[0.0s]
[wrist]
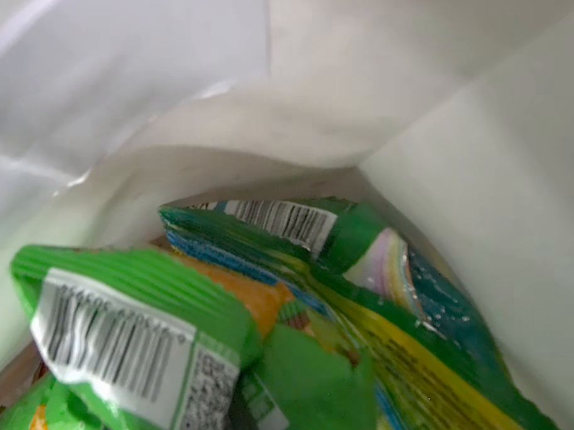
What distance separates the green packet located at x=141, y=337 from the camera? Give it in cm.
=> approx. 7.2 centimetres
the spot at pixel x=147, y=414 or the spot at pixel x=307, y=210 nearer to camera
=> the spot at pixel x=147, y=414
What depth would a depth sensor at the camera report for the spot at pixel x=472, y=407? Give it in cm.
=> approx. 12.9 centimetres
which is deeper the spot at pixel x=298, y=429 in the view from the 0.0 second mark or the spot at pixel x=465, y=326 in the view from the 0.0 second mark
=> the spot at pixel x=465, y=326 in the view from the 0.0 second mark
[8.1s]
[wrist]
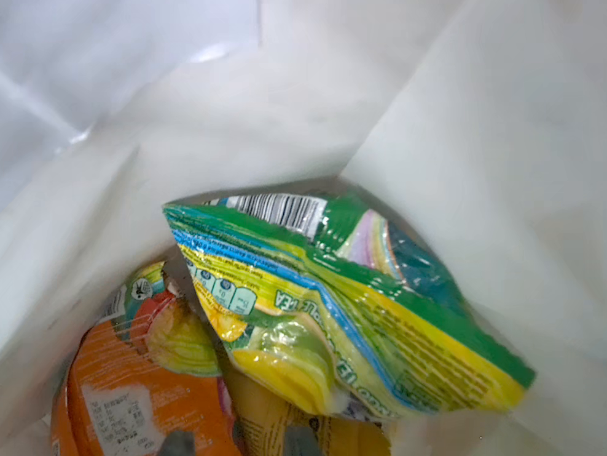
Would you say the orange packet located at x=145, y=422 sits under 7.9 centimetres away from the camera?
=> no
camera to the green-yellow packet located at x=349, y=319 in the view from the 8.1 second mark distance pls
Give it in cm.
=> approx. 15.1 centimetres
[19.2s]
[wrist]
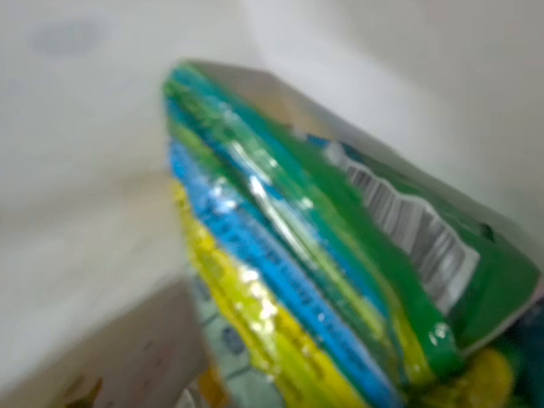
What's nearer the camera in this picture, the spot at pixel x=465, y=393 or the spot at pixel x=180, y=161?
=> the spot at pixel x=465, y=393
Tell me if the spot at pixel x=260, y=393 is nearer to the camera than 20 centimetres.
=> yes
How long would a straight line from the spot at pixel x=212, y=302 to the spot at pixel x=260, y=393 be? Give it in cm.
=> approx. 1.9 centimetres
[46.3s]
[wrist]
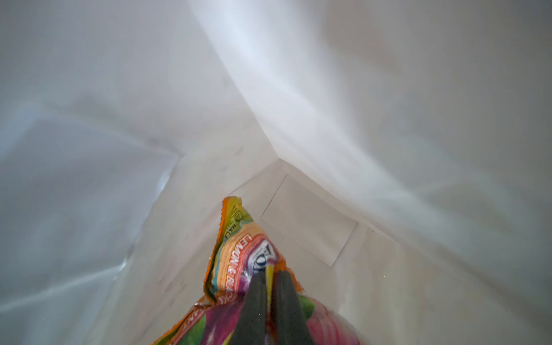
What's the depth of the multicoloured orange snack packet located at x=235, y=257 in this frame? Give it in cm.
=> approx. 10.3 centimetres
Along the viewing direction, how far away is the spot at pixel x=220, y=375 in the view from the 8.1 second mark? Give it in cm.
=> approx. 18.3 centimetres
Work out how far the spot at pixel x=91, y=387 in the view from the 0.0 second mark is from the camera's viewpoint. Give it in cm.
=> approx. 6.8 centimetres
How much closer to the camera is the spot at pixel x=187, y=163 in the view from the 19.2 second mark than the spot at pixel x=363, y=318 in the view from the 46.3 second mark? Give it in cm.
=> 14.1 centimetres
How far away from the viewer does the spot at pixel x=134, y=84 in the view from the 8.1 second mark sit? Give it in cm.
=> approx. 6.6 centimetres
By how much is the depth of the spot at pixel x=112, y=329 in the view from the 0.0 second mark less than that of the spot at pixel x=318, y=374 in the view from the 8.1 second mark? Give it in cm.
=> 8.9 centimetres
